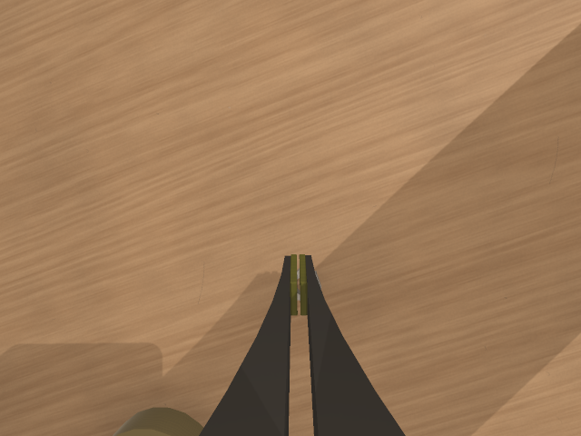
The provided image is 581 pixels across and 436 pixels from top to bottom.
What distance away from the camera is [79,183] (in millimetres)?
165

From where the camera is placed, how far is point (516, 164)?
0.147 m

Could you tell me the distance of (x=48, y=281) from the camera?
0.551ft

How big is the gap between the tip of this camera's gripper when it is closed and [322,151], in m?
0.053

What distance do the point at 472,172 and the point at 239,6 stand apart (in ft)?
0.410

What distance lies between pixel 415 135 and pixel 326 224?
54 mm

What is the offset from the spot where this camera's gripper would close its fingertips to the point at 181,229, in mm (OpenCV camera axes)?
(-53, -15, 24)

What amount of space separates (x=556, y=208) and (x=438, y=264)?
0.053 metres

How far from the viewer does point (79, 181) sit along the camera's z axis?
0.165 meters

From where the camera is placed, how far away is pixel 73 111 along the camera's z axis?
164 mm

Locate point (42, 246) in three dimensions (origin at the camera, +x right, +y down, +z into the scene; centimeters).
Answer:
(-11.9, 1.4, 16.8)

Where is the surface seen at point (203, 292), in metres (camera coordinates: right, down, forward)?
(-0.040, 0.035, 0.161)

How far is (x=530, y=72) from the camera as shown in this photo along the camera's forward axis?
0.145 meters

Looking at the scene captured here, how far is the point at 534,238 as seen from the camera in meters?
0.147

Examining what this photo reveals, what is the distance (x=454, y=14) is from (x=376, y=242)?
101 millimetres

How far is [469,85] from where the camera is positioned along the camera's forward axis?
5.80 inches

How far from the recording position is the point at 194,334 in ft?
0.532

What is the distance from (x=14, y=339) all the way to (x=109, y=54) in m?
0.144

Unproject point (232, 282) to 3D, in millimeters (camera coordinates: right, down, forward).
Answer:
(-26, 29, 160)

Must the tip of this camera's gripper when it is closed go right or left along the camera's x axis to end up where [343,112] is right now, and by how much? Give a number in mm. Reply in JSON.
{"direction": "right", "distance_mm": 20}

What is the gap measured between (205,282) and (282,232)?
0.140 ft
